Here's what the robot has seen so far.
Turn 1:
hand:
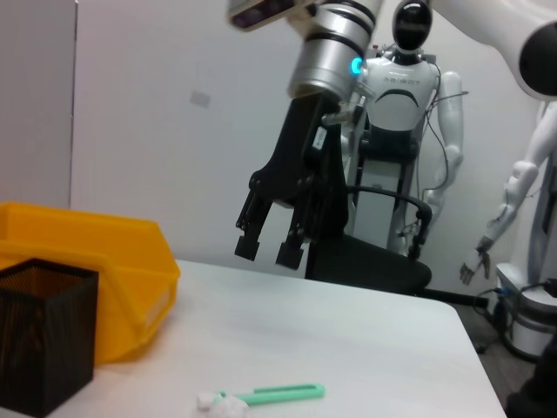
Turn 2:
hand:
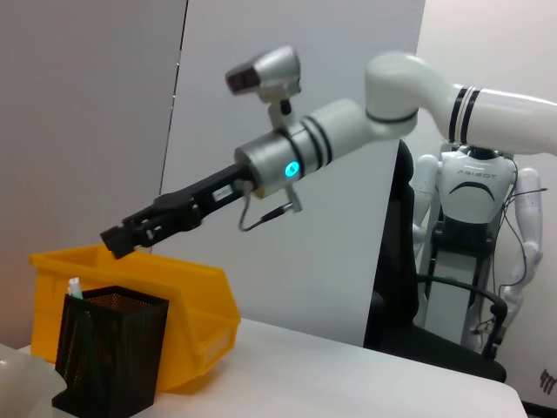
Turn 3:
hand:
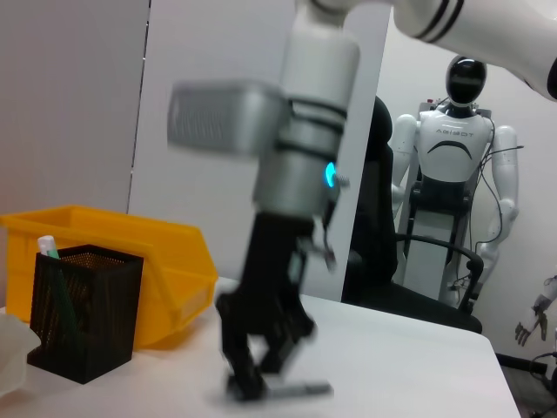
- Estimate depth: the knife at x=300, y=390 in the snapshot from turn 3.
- Roughly 0.53 metres
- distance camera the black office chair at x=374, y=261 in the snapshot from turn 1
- Roughly 1.87 metres
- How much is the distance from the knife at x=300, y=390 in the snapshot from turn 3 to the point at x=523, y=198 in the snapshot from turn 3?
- Roughly 2.43 metres
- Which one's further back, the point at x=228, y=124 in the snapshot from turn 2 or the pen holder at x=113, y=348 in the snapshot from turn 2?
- The point at x=228, y=124 in the snapshot from turn 2
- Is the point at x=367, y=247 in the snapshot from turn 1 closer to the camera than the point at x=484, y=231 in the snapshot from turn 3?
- Yes
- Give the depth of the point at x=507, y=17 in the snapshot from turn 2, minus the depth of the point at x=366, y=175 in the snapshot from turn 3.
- 0.45 metres
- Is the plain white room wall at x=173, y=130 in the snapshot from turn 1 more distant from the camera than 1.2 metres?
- No
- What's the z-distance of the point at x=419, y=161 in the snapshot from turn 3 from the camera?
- Roughly 2.45 metres
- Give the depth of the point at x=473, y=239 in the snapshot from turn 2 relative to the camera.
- Roughly 2.42 metres
